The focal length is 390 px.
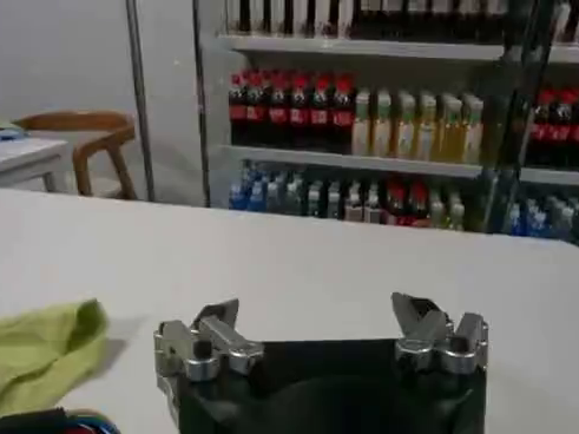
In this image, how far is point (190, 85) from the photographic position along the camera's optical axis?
6.366 ft

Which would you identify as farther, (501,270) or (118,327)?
(501,270)

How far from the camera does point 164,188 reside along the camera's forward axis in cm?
218.6

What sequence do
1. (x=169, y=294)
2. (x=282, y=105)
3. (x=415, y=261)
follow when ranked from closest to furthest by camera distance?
(x=169, y=294), (x=415, y=261), (x=282, y=105)

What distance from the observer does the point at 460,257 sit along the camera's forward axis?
52.5 centimetres

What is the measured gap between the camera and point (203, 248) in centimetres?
54.3

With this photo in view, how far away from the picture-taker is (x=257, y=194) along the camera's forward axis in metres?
1.440

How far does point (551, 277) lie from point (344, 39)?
37.92 inches

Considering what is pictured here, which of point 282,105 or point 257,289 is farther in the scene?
point 282,105

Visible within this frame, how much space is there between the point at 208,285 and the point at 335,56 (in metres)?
1.315

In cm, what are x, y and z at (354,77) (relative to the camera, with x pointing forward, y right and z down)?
(153.9, 25.8, -55.1)

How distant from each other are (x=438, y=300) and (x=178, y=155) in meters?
1.865

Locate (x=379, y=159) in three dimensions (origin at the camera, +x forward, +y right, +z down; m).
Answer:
(1.269, 0.294, -0.186)

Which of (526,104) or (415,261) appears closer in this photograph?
(415,261)

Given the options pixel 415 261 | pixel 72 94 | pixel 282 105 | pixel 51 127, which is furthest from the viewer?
pixel 72 94

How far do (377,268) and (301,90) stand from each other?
3.087ft

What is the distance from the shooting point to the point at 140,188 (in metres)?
2.207

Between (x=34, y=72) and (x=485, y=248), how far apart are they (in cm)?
240.0

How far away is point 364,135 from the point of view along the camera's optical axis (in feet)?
4.225

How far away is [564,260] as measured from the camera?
526 millimetres

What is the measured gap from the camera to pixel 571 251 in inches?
21.61

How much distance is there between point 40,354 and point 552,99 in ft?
4.583

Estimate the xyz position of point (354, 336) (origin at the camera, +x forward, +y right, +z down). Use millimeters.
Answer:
(377, 64, 117)
